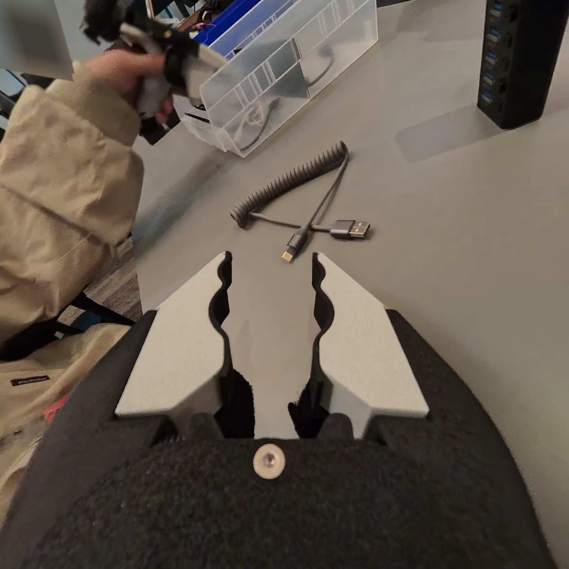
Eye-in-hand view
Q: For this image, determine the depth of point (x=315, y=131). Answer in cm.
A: 32.9
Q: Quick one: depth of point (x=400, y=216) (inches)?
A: 8.0
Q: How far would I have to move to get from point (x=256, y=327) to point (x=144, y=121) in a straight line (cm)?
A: 38.3
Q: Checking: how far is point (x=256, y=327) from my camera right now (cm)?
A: 20.7
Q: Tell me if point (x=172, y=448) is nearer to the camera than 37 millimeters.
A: no
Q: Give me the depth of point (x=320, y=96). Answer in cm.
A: 37.8
